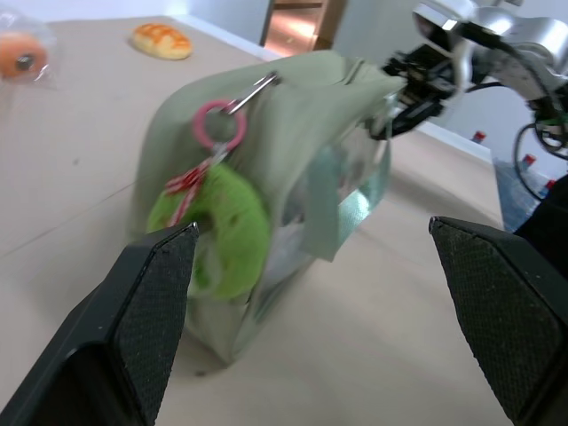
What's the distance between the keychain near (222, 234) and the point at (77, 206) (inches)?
8.1 in.
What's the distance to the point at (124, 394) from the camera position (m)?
0.061 m.
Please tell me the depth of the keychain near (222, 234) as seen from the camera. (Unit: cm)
13.5 cm.
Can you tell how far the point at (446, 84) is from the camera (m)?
0.337 m.
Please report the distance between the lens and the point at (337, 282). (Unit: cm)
30.3 cm.
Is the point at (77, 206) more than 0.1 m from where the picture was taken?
Yes.
